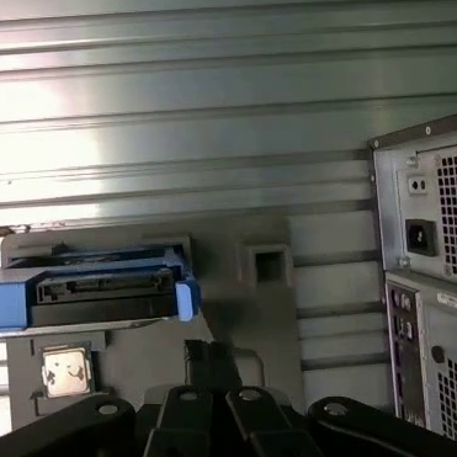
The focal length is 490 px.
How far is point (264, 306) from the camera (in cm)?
36.9
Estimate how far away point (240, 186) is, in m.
0.379
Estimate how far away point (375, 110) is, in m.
0.384
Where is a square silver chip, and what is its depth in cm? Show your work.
Position in the image: (65, 366)
Edges: (42, 374), (91, 368)
Span in pixels = √((91 − 42)² + (374 − 368)²) = 49 px
Physical span ≈ 3.5 cm
Distance = focal length × physical span ÷ span in pixels = 490 × 3.5 ÷ 49 = 35.0 cm
